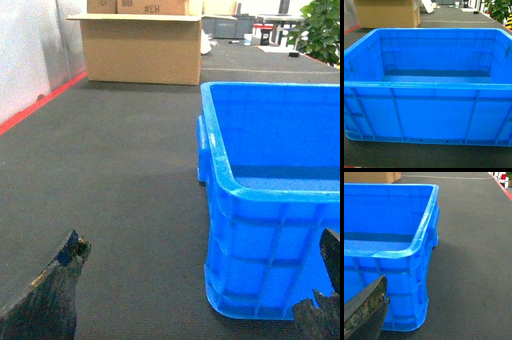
the box @ [351, 281] observed depth = 23.2 centimeters
the box @ [351, 281] side-to-side offset = 13.2 centimeters left
EE vertical move in image to aim at the box @ [351, 281] = down
